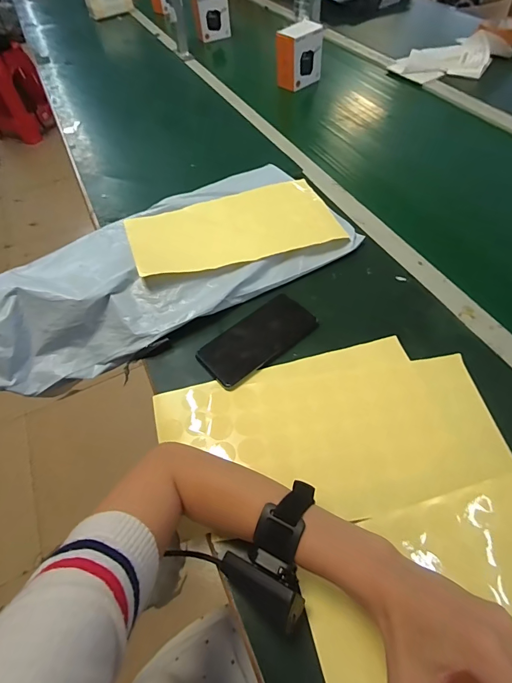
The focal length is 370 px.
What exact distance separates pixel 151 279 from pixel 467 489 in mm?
441

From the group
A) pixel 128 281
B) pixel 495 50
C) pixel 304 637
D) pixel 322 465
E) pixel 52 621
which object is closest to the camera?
pixel 52 621

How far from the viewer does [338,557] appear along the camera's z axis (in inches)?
11.07

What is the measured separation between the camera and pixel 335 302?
1.750 ft

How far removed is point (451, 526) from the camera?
0.34 meters

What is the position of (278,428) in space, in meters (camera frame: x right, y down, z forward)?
(0.025, 0.097, 0.420)

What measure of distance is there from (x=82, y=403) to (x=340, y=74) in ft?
4.33

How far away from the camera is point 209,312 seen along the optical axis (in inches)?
20.11

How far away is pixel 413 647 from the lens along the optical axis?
0.748 feet

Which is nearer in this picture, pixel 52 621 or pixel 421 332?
pixel 52 621

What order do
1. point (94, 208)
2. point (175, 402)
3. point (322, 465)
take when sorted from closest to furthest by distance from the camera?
1. point (322, 465)
2. point (175, 402)
3. point (94, 208)

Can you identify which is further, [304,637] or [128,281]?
[128,281]

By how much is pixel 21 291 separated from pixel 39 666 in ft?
1.38

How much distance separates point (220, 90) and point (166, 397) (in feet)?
2.92

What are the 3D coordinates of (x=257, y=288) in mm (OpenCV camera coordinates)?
(3, -76, 537)

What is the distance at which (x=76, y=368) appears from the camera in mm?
497

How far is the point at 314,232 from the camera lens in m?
0.57

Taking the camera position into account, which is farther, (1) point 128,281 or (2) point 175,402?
(1) point 128,281

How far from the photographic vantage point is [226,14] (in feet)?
3.99

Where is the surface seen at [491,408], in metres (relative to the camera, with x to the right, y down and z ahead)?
(0.263, 0.074, 0.419)

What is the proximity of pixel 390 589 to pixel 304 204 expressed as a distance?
534 millimetres

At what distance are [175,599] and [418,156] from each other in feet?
4.02

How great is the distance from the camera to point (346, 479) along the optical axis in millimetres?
384
